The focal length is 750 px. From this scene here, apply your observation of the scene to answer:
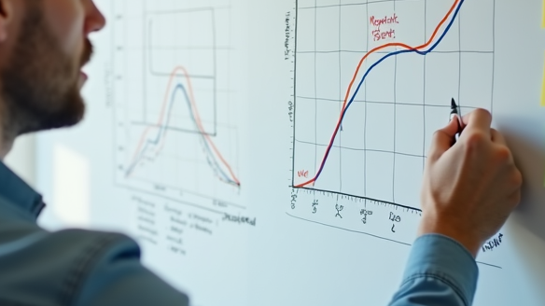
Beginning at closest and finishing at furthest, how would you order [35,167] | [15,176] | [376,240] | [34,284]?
[34,284] < [15,176] < [376,240] < [35,167]

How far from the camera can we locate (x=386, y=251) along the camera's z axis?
1163 mm

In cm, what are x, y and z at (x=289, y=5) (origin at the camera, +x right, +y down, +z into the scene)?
(3, -25, 130)

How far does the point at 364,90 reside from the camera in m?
1.17

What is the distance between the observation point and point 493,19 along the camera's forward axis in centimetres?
100

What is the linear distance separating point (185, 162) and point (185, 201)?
0.08 meters

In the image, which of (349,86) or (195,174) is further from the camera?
(195,174)

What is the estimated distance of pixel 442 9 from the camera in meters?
1.06

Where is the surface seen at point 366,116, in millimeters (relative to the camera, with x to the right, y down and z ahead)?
(142, -57, 1168)

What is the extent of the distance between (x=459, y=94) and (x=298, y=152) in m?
0.34

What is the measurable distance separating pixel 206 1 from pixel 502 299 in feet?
2.67

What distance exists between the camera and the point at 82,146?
2000mm

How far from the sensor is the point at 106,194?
1897 mm

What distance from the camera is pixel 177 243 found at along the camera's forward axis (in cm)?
164

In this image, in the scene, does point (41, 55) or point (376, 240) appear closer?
point (41, 55)

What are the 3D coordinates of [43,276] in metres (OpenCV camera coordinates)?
(-0.19, 0.10, 0.62)

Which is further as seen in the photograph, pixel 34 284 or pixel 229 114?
pixel 229 114

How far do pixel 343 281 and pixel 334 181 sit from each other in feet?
0.54

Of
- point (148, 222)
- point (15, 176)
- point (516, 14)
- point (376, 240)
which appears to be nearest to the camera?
point (15, 176)

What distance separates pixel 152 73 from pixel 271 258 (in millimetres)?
541

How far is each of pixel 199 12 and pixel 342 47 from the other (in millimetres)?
439

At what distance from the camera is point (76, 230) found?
67cm

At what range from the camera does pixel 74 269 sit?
0.62 m
